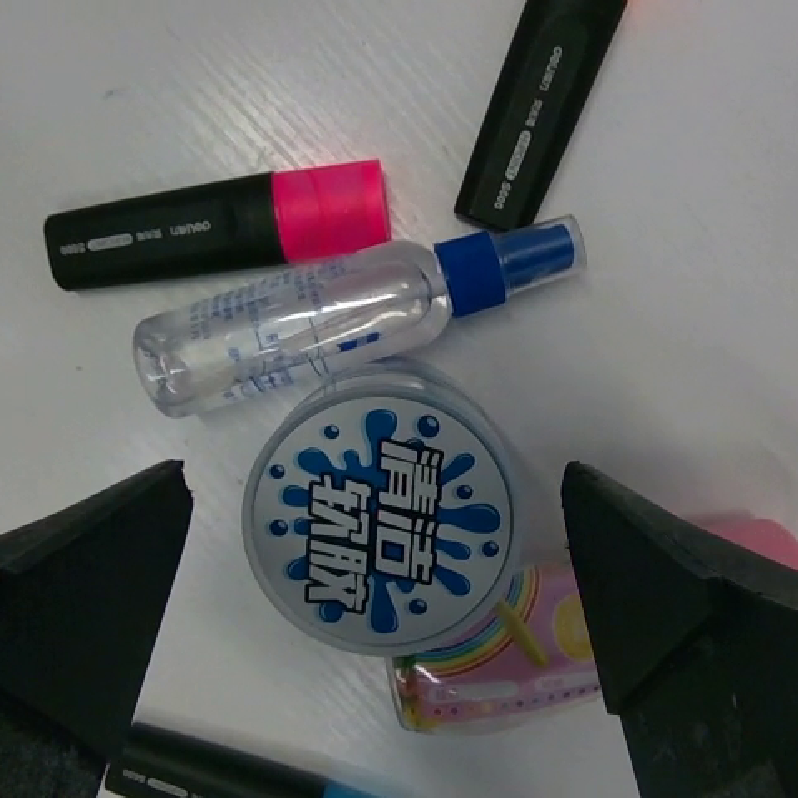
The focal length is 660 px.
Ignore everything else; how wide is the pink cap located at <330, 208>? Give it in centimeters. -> About 3.2 cm
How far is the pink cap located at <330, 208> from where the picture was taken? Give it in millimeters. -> About 187 mm
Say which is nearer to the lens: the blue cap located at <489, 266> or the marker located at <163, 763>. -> The blue cap
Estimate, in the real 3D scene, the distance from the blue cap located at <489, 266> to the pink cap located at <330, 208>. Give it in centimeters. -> About 4.9 cm
